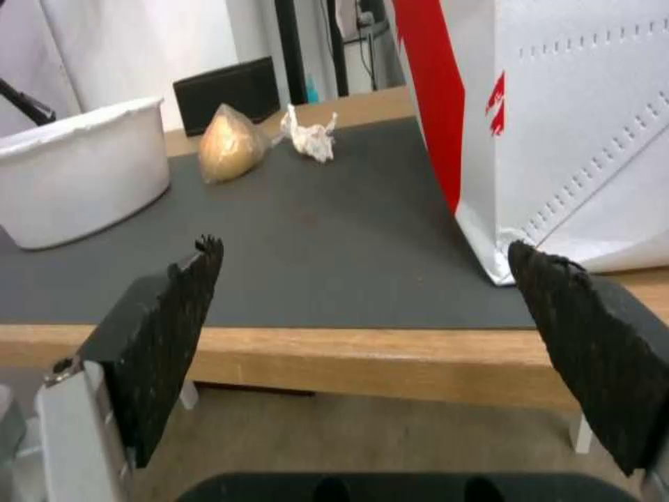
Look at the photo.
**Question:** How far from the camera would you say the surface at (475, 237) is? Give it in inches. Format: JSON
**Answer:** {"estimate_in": 8.1}

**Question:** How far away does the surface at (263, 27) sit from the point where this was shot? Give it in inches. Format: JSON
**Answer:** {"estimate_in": 37.9}

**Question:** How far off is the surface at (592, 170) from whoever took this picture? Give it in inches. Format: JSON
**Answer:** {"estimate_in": 6.6}

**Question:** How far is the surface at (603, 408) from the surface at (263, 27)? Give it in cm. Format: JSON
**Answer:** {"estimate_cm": 105.3}

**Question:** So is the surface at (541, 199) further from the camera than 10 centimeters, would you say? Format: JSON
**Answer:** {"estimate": true}

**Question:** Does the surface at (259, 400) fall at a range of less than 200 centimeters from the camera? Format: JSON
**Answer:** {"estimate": true}

